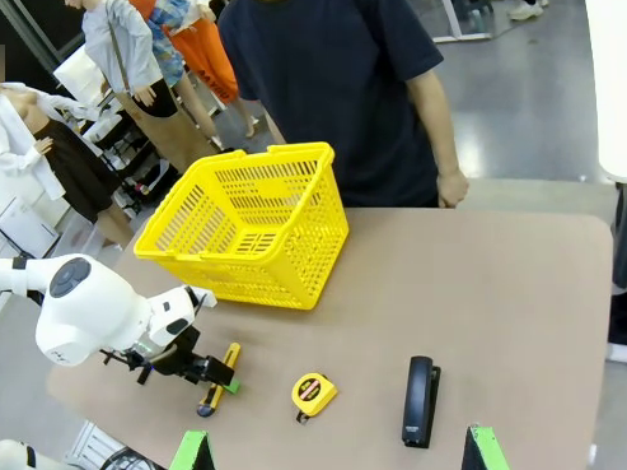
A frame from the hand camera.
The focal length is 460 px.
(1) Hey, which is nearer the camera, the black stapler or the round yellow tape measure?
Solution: The black stapler is closest.
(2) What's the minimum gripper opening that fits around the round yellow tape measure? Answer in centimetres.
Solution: About 6.2 centimetres across.
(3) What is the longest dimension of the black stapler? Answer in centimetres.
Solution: Roughly 12.0 centimetres at its longest.
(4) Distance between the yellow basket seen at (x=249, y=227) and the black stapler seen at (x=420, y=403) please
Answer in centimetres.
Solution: Best guess: 59.4 centimetres.
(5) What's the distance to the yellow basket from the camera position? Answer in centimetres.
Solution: Close to 100.2 centimetres.
